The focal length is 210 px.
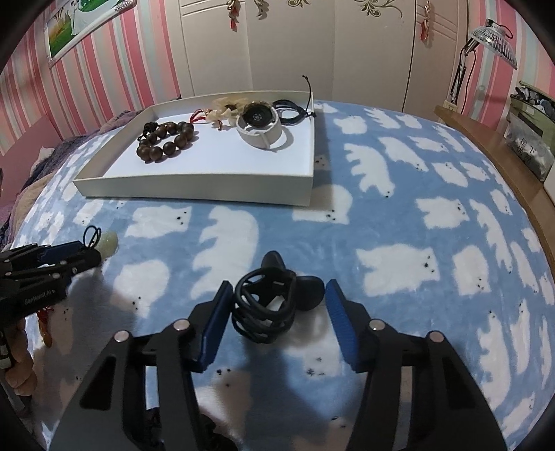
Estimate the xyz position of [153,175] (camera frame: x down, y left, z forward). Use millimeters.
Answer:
(-53, 126, 185)

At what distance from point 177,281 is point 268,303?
84mm

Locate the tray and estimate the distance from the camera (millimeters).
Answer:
(194, 189), 196 millimeters

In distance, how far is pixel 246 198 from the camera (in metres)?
0.198

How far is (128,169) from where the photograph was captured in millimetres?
262

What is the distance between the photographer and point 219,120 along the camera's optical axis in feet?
0.984

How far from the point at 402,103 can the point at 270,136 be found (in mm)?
1296

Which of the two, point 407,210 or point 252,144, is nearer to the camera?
point 407,210

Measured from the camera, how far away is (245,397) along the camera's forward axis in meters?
0.103

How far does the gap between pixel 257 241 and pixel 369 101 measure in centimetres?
132.0

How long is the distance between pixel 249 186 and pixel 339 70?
1215mm

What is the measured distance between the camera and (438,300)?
132 mm

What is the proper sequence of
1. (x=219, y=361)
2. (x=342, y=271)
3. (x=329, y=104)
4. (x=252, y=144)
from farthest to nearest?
(x=329, y=104)
(x=252, y=144)
(x=342, y=271)
(x=219, y=361)

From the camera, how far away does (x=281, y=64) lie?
3.139 ft

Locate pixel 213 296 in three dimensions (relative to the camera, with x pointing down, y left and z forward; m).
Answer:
(0.050, 0.048, 0.148)

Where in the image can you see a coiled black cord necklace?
(265,305)

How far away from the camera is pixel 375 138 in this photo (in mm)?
276

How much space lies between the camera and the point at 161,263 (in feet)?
0.542

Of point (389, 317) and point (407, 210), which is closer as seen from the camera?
point (389, 317)
